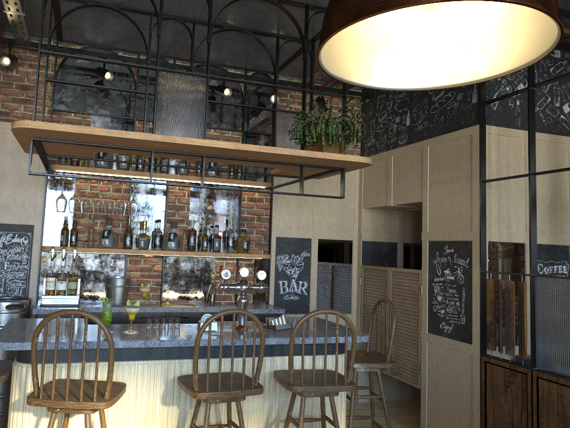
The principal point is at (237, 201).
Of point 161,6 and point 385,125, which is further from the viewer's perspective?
point 385,125

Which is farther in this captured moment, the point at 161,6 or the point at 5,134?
the point at 5,134

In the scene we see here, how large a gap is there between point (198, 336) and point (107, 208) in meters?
1.02

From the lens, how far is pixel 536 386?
3.10 m

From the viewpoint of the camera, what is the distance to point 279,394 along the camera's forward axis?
3.15 m

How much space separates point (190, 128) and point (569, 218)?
3.10m

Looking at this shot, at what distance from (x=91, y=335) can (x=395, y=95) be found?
356 cm

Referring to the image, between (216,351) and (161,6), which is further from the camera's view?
(161,6)

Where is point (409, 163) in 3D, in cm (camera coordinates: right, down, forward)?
(157, -35, 448)

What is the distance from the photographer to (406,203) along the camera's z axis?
4.49m

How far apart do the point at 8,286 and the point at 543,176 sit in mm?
4465

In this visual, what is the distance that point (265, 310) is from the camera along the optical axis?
4.46m

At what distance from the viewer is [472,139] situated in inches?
148

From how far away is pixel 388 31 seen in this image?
3.16 feet

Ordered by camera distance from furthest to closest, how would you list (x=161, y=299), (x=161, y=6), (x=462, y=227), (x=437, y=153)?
(x=161, y=299) > (x=437, y=153) > (x=462, y=227) > (x=161, y=6)

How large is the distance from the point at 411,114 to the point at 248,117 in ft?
5.11

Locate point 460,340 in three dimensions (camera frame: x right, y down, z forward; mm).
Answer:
(1700, 1064, 3747)

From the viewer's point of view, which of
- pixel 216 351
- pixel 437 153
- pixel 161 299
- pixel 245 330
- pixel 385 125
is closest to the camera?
pixel 245 330

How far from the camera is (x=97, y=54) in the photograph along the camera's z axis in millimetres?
4311

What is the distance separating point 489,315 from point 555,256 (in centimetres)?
86

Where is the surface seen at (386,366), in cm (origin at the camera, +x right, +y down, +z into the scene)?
(104, 116, 344)

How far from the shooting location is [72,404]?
7.71 feet

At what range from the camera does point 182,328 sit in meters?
3.25
